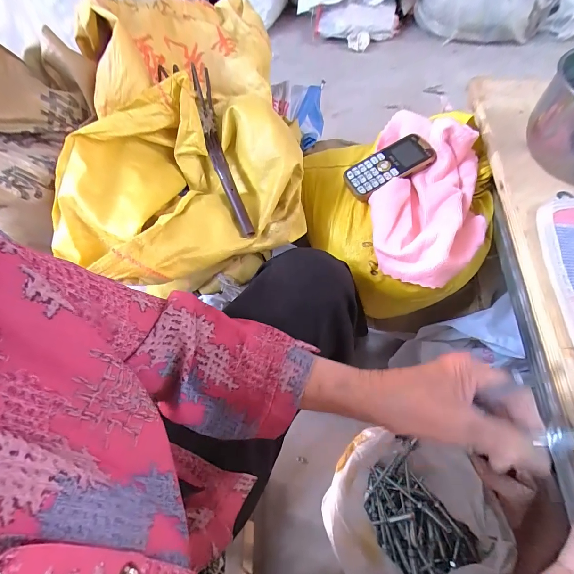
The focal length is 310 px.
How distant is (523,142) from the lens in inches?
17.55

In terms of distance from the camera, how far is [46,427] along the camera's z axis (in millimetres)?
195

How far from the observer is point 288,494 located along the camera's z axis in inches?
25.73

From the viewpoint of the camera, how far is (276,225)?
43.3 centimetres

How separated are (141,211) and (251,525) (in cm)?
62.7

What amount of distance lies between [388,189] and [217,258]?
10.48 inches

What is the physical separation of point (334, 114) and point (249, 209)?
115.8 centimetres

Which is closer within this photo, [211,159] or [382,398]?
[382,398]

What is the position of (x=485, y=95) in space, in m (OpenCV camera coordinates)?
(0.319, -0.307, 0.492)

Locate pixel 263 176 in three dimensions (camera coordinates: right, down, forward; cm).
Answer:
(-3.3, -15.5, 43.0)

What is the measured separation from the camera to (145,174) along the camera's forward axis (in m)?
0.407

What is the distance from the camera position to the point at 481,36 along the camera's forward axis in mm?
1802

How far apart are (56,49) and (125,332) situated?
48.2 centimetres

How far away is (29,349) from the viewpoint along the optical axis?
0.186m

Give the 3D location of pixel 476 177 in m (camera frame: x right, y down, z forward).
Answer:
(0.278, -0.160, 0.450)

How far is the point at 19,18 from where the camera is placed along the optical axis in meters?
0.564

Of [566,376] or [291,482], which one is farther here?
[291,482]

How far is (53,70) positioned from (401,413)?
0.665m

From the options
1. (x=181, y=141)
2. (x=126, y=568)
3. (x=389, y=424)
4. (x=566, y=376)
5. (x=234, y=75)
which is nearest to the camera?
(x=126, y=568)

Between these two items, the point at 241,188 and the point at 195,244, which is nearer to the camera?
the point at 195,244

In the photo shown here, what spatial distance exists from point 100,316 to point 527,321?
462mm

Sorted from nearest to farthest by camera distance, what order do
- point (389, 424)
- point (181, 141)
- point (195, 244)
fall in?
point (389, 424) → point (195, 244) → point (181, 141)

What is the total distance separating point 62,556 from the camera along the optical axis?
162 millimetres
